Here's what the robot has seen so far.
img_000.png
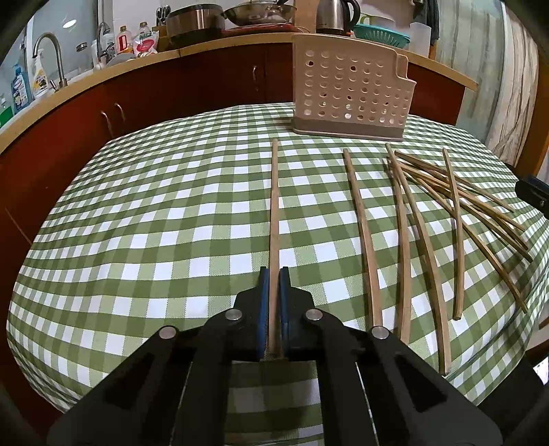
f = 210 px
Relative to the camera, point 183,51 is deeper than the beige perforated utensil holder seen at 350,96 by 33.0 cm.
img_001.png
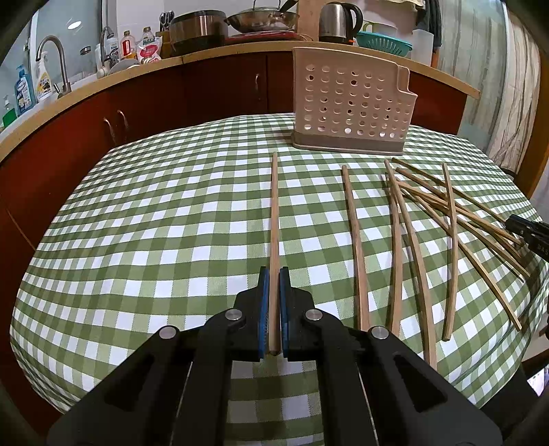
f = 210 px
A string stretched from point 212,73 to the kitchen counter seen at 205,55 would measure 8.7 cm.
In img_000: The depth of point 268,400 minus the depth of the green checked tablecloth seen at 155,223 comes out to -8.7 cm.
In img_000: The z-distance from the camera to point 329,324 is 6.8 cm.
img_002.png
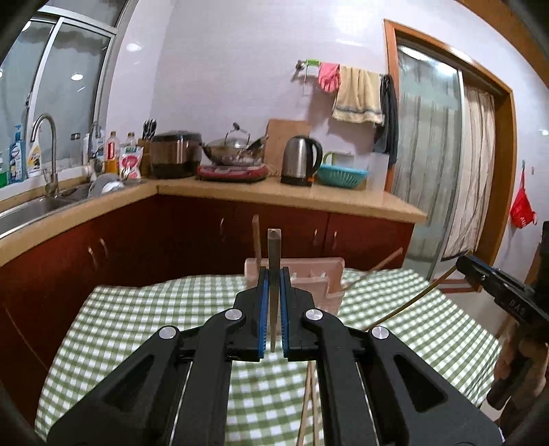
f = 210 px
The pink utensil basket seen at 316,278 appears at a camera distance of 33.0 cm.
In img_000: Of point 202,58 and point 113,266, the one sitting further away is point 202,58.
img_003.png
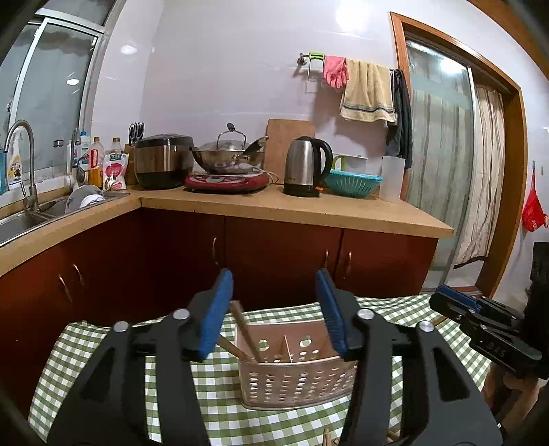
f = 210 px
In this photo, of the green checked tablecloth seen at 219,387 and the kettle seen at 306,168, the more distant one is the kettle.
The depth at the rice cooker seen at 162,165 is 77.0 cm.
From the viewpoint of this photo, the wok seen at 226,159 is 77.7 cm away.
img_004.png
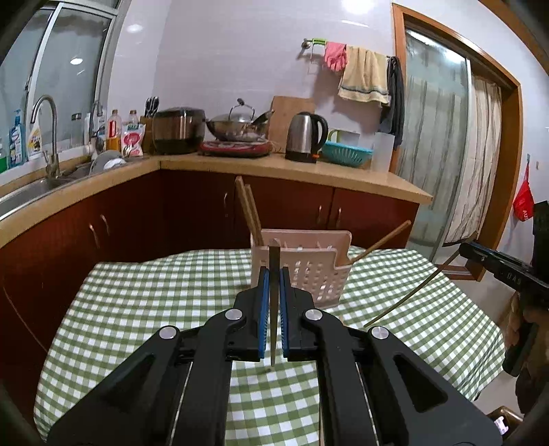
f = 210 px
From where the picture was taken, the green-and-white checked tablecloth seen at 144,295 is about 36.1 cm away.
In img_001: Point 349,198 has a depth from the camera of 19.8 cm.
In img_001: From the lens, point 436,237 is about 16.3 cm away.
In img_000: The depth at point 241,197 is 18.4 cm.
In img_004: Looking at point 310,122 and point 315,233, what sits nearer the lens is point 315,233.
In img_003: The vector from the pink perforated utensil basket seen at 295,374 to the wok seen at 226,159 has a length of 74.4 cm.
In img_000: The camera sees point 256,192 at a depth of 18.9 cm.
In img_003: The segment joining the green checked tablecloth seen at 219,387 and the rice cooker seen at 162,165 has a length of 81.5 cm.
